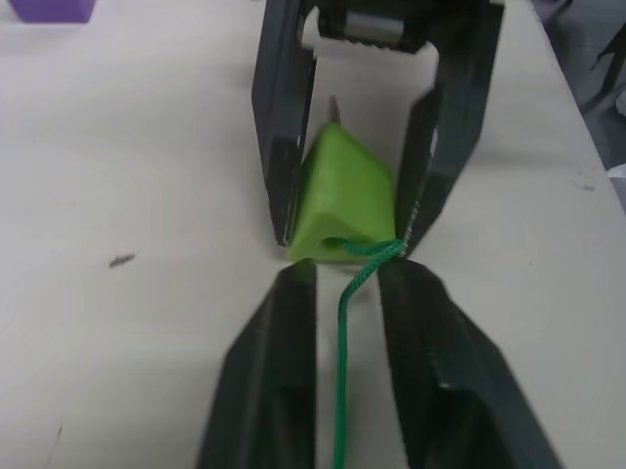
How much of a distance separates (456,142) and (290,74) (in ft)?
0.152

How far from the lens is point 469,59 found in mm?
99

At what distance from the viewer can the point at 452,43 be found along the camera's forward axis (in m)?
0.107

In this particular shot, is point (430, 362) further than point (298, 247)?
No

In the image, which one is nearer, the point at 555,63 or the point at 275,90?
the point at 275,90

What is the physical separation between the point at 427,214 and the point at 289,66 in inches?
2.08

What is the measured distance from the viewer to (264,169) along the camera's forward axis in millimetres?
101

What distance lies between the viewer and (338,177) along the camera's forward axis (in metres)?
0.100

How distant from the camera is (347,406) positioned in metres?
0.087

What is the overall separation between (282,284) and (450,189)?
51 mm

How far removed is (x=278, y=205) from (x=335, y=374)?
1.78 inches

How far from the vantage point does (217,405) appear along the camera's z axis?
6.1cm

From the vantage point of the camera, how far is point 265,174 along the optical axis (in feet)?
0.332

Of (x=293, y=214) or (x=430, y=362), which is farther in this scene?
(x=293, y=214)

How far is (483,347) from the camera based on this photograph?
0.067 metres

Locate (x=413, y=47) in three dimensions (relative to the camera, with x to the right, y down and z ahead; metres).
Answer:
(0.031, -0.058, 0.119)

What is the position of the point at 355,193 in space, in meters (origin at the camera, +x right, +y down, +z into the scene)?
(0.011, -0.010, 0.101)

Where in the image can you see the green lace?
[345, 342]
